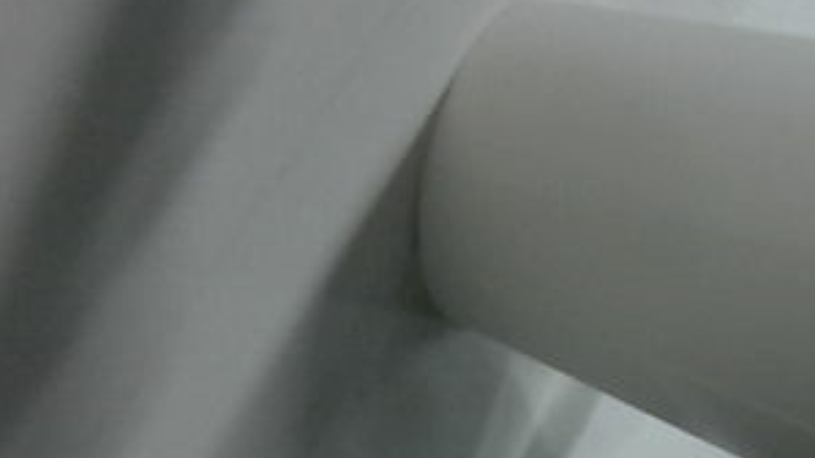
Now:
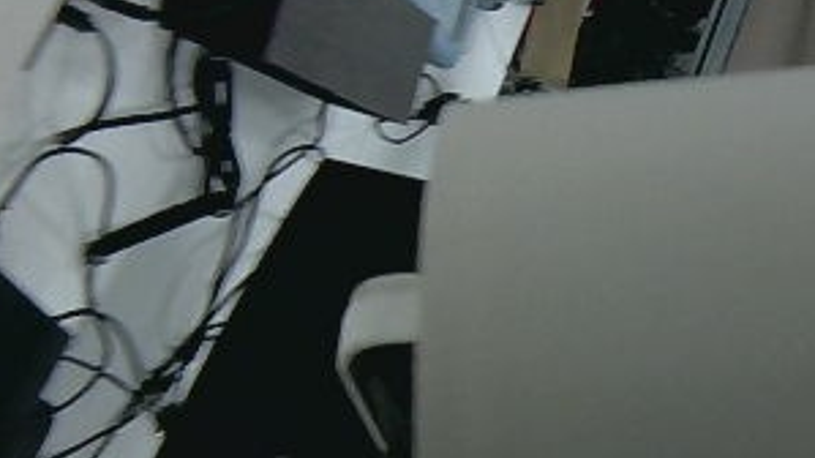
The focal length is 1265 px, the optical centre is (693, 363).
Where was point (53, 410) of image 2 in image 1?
out of view
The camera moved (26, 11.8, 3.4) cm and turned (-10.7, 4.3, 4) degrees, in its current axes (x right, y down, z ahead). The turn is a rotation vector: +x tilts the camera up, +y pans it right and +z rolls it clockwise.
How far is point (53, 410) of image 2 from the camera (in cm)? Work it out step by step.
Same point in image 1: out of view, so can't triangulate
Depth ~ 66.2 cm
